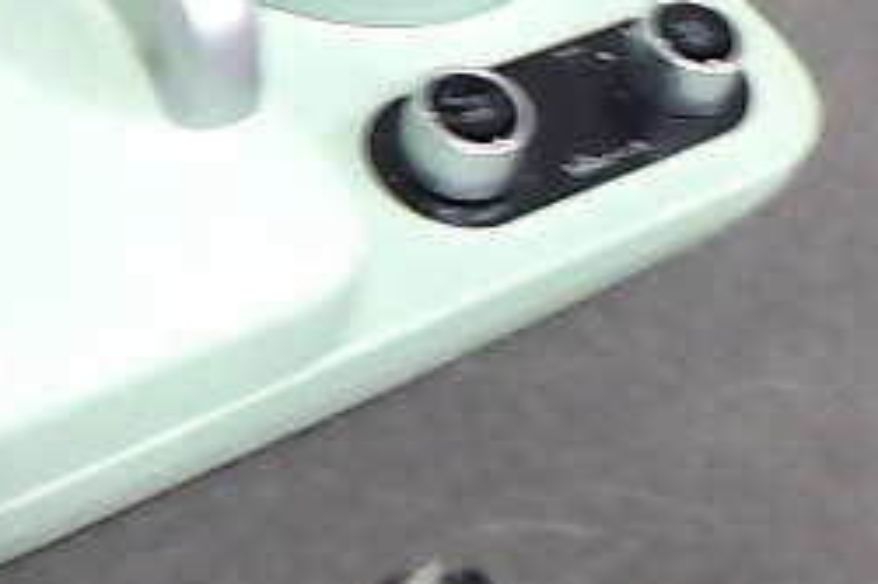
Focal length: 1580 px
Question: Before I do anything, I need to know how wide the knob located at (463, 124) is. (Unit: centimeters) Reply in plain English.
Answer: roughly 3 cm

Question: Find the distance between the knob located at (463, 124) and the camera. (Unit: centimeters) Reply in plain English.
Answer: The depth is 42 cm.

